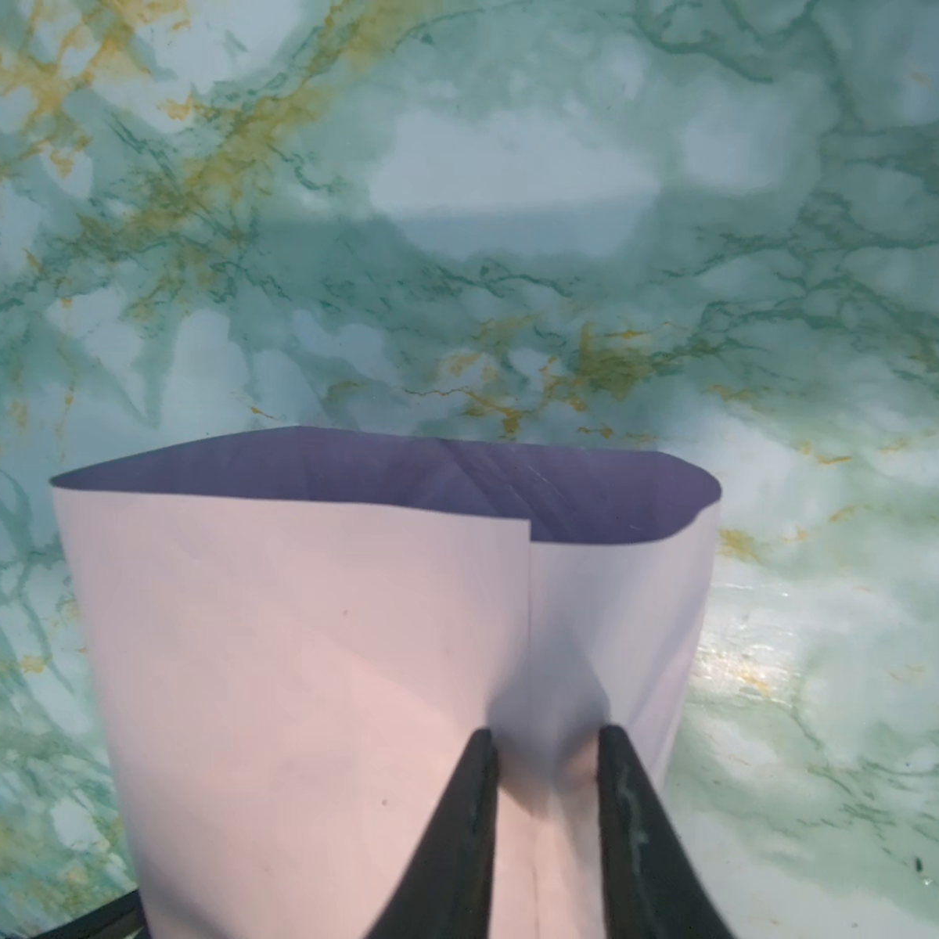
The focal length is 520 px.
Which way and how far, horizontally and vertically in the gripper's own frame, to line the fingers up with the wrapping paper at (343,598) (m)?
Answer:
To center the wrapping paper at (343,598) on the tool axis, the gripper moves 0.035 m to the left and 0.025 m up.
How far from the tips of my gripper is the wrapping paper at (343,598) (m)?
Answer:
From the end effector fingertips to the wrapping paper at (343,598) it is 0.044 m.
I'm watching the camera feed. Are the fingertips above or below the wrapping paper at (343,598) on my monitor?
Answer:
The fingertips appear below the wrapping paper at (343,598) in the photo.
